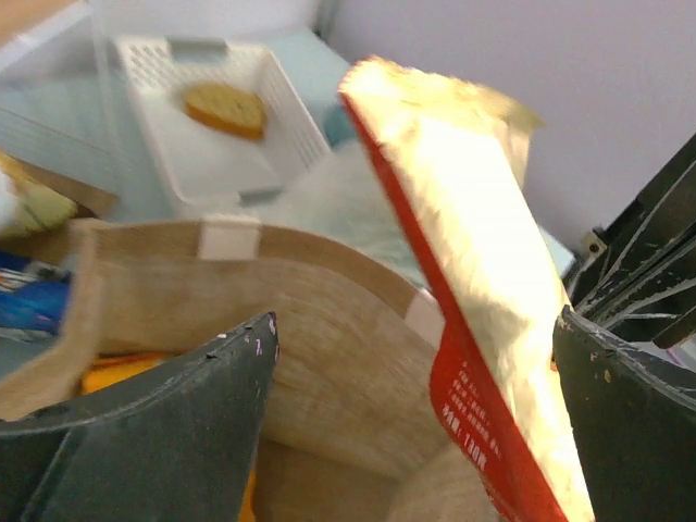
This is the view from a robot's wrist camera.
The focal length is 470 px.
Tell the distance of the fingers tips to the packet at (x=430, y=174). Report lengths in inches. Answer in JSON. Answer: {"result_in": 1.8}
